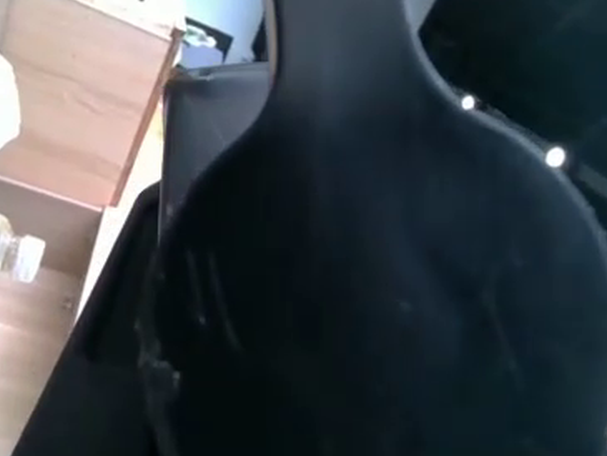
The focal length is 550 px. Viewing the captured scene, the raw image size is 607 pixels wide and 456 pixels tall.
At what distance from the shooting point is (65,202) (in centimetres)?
89.6

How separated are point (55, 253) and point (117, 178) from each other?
17.7cm

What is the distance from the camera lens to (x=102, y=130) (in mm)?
882

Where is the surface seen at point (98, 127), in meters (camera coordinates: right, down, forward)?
(-0.346, -0.171, 0.877)

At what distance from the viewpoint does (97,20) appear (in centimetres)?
81.0

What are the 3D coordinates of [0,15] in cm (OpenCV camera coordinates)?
(-43.9, -31.1, 72.7)

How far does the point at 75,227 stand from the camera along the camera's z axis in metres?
0.916

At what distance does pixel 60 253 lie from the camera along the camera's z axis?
0.926 m

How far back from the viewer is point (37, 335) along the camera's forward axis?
793 mm

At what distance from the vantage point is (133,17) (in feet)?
2.706

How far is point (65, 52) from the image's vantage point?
2.674 feet

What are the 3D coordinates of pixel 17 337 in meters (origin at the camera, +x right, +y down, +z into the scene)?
(-0.435, 0.167, 0.767)

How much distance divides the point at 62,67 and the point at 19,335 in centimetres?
43.1

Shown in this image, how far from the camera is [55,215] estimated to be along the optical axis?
898mm
